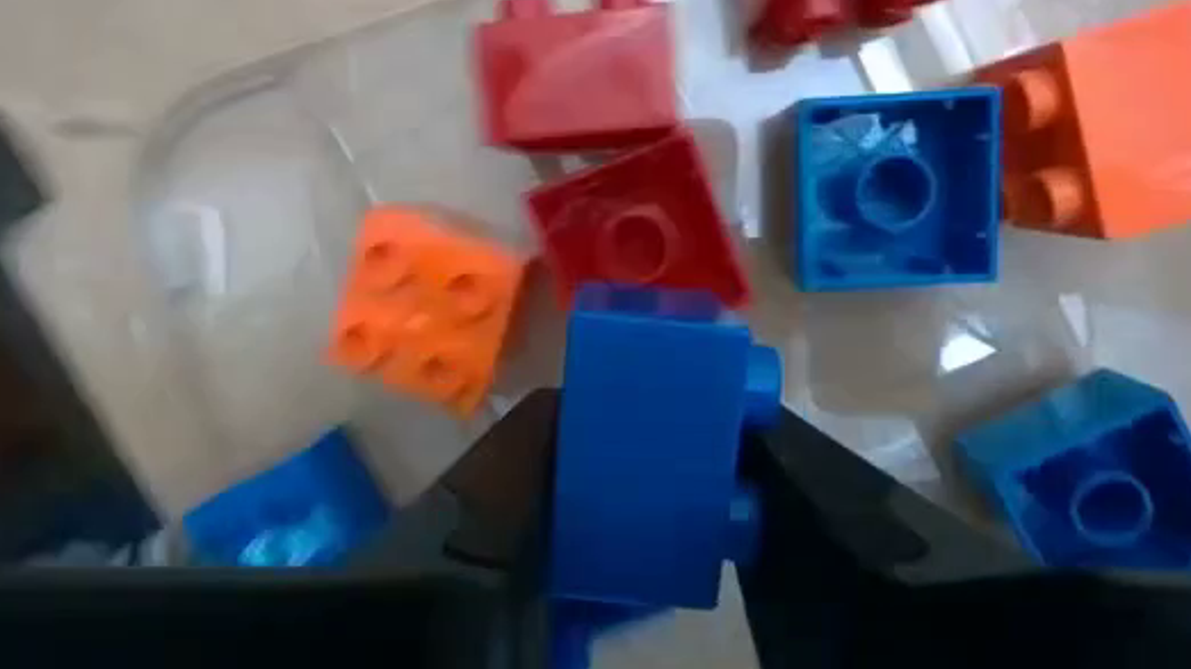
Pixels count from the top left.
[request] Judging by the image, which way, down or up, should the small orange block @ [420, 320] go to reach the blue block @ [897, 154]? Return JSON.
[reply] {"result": "up"}
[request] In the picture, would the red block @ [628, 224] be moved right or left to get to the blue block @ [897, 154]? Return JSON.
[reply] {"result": "right"}
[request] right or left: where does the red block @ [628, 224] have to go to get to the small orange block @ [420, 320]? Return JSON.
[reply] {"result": "left"}
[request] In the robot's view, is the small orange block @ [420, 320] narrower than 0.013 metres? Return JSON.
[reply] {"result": false}
